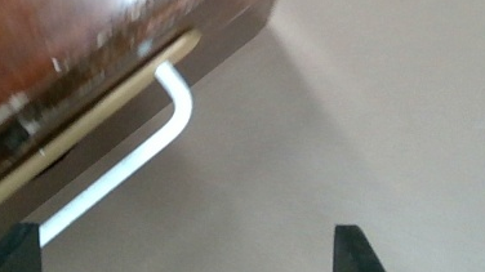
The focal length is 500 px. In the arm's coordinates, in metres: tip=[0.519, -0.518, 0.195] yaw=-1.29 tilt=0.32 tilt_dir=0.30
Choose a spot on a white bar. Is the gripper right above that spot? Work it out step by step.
White bar: at (167, 75)
Where the gripper would land: (207, 211)
Gap right in the picture ≈ -0.012 m
Gap up in the picture ≈ 0.068 m
Picture right, in the arm's axes = (cos(yaw), sin(yaw)) = (cos(-1.29), sin(-1.29)) = (0.277, -0.961)
Picture up, in the arm's axes = (-sin(yaw), cos(yaw)) = (0.961, 0.277)
Move = gap right × picture right + gap up × picture up = -0.012 × (0.277, -0.961) + 0.068 × (0.961, 0.277) = (0.062, 0.030) m
New position = tip + move = (0.519, -0.518) + (0.062, 0.030) = (0.581, -0.488) m
Length of the move = √(0.062² + 0.030²) = 0.069 m
Lined up (within 0.02 m)? 0.069 ≥ 0.02, so no
